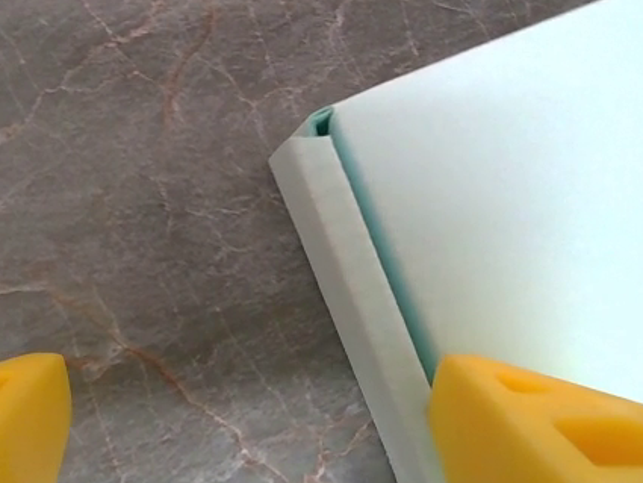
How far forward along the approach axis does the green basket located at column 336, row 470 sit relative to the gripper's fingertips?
The camera can't see the green basket from here.
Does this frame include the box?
Yes.
